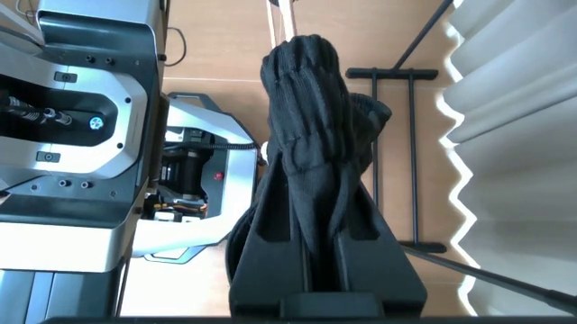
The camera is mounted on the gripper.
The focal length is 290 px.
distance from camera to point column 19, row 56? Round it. That's 35cm.
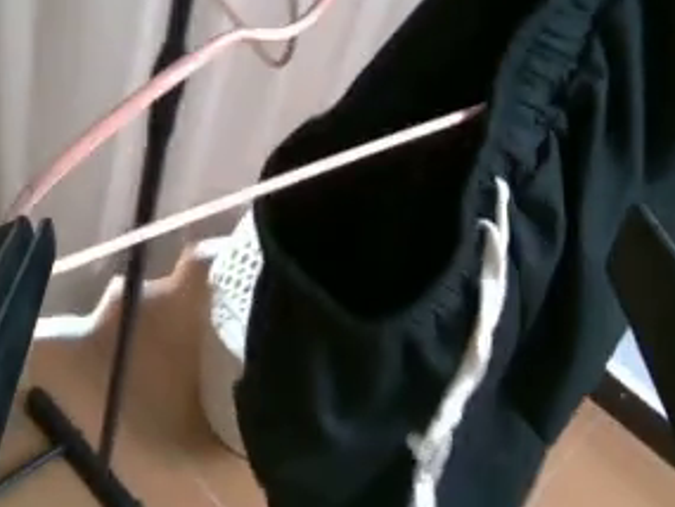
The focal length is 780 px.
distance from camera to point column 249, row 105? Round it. That's 147cm.
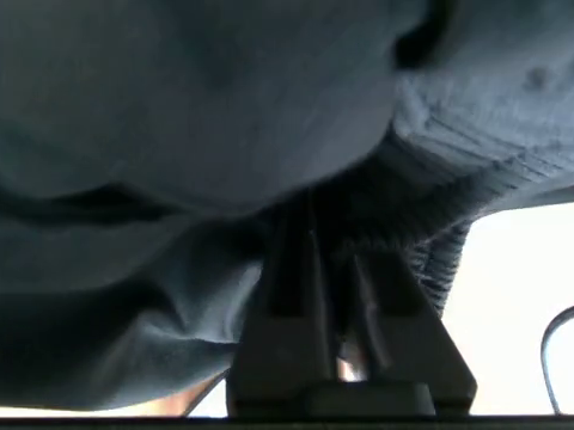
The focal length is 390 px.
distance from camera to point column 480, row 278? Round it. That's 133cm.
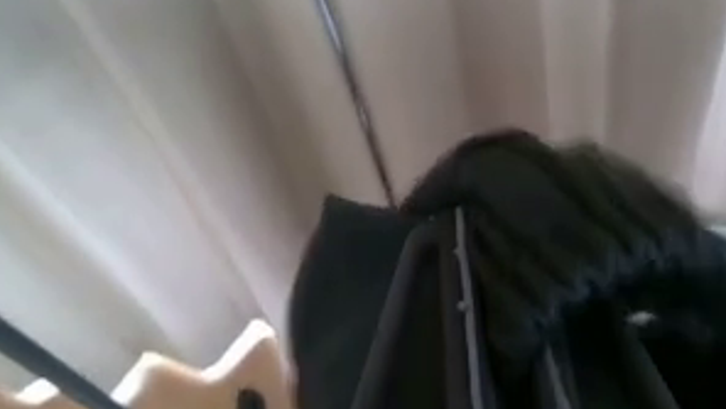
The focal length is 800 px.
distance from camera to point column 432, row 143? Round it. That's 102cm.
